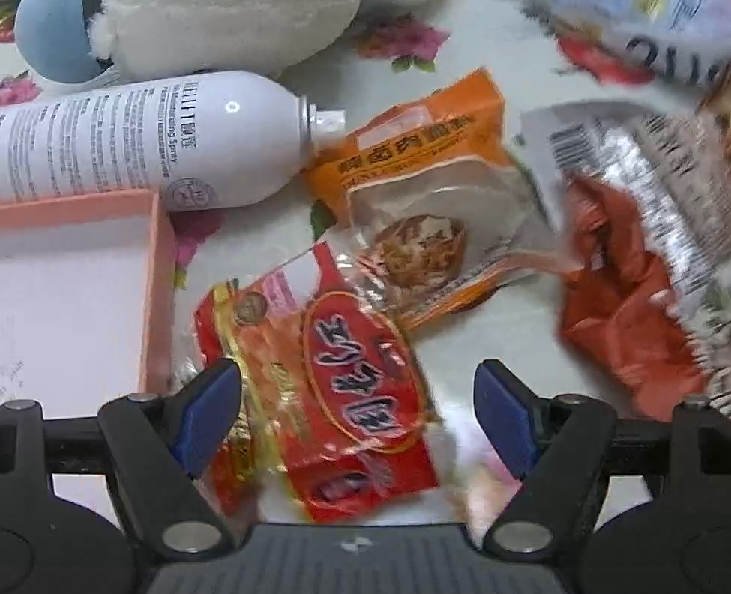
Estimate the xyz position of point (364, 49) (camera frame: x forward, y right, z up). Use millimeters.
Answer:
(299, 0, 141)

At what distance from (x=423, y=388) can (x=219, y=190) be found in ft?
0.367

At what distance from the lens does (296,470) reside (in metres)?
0.166

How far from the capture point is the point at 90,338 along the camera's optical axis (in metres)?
0.206

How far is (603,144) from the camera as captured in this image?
0.737 ft

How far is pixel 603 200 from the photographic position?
207mm

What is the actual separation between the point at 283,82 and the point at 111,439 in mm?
244

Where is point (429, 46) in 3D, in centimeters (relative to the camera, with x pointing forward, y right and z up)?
(30.0, 3.7, 14.4)

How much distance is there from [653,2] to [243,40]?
278 millimetres

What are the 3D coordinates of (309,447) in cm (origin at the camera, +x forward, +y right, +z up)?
(16.8, -1.7, -4.6)

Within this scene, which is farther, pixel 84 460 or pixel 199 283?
pixel 199 283

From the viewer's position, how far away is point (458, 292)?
205 mm

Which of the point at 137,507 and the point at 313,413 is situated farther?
the point at 313,413

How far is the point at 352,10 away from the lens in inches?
9.66

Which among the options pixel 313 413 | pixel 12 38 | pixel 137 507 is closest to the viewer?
pixel 137 507

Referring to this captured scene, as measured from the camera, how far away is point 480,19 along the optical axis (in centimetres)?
31.5

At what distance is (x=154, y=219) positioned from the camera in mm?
200

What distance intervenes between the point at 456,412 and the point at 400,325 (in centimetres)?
4.1

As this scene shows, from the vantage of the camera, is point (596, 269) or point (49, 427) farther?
point (596, 269)

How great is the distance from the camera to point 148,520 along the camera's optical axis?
0.065 m

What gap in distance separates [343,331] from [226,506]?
0.242 ft

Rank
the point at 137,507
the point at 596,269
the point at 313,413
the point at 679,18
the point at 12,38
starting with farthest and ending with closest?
the point at 12,38, the point at 679,18, the point at 596,269, the point at 313,413, the point at 137,507

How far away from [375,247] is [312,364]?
0.148 feet
